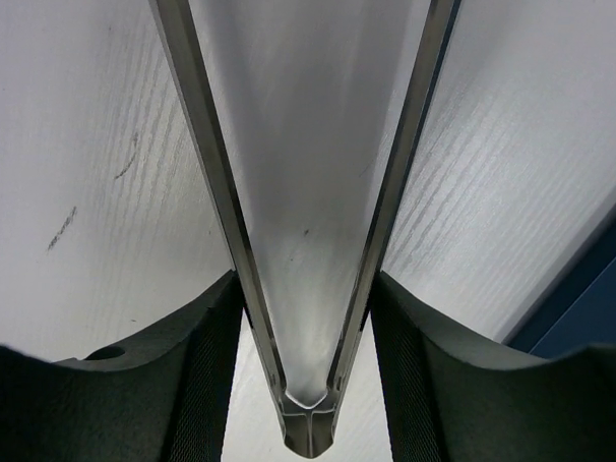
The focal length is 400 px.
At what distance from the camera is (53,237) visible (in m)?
0.148

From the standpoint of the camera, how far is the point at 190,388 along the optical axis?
0.250 ft

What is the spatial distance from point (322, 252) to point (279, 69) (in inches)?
2.59

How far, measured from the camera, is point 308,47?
11.3cm

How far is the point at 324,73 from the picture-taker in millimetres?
117

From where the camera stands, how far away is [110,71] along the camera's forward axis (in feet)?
0.386

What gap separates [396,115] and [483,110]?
2.7 cm

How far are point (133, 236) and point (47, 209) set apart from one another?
31 mm

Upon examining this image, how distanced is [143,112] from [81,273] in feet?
0.239

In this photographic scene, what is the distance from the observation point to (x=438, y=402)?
66mm

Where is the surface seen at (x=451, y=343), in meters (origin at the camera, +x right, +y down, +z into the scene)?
(0.029, 0.023, 0.081)

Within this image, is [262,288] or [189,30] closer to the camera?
[189,30]

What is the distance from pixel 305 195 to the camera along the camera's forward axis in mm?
137

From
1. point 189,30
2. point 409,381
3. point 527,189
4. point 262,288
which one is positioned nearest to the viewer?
point 409,381

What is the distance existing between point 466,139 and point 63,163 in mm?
132

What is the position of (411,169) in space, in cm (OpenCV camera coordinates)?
(3.4, -2.0, 13.2)

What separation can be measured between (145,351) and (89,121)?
85 mm

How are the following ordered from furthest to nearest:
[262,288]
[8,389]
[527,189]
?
[262,288] > [527,189] > [8,389]

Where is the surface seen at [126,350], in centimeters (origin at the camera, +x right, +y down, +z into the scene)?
(-3.4, 2.3, 7.6)

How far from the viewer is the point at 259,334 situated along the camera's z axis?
16.7 cm

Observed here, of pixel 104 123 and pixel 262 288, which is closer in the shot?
pixel 104 123

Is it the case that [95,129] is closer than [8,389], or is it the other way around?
[8,389]

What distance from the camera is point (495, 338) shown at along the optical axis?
170 mm
